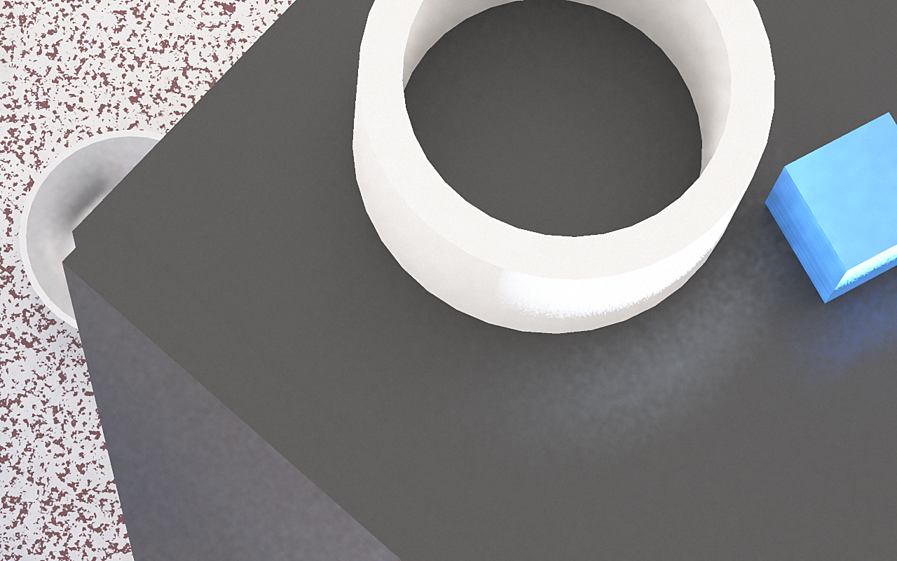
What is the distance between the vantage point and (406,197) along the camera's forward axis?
676 mm

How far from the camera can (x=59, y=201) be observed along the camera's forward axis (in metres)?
1.305

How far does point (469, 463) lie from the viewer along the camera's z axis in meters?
0.710

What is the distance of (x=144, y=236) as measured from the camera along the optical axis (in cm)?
72.0

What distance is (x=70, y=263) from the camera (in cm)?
71.7

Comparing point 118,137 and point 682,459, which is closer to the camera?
point 682,459

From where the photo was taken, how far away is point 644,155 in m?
0.733

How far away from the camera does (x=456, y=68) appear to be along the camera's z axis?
2.416 ft

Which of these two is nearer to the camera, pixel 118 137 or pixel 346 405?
pixel 346 405

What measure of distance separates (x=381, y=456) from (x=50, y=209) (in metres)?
0.618

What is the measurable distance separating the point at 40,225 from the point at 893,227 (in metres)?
0.660

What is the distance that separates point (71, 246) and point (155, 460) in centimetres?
45.9

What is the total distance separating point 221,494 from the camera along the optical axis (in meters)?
0.823

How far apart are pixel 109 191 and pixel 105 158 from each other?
16 millimetres

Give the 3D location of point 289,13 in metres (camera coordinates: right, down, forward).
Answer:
(-0.039, -0.066, 0.738)

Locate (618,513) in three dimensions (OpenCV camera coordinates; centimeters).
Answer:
(4.0, 5.5, 70.9)

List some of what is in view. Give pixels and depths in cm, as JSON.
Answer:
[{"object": "cube", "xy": [842, 207], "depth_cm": 70.2}]

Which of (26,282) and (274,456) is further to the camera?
(26,282)
